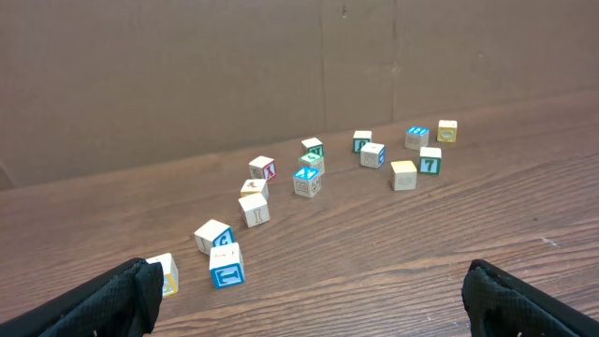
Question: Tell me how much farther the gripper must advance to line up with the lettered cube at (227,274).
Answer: Roughly 15.6 cm ahead of the tips.

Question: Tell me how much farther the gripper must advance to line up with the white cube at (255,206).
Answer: Roughly 25.4 cm ahead of the tips.

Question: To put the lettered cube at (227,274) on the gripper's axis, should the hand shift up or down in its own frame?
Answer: Go down.

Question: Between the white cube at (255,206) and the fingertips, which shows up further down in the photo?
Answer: The fingertips are further down in the photo.

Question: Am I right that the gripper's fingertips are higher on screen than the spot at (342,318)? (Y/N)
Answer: Y.

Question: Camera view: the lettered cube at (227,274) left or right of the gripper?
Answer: Left.

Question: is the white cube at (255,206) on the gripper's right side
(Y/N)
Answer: N.

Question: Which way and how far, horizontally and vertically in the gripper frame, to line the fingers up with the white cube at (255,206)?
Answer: It's 5.7 cm to the left and 13.9 cm down in the gripper's frame.

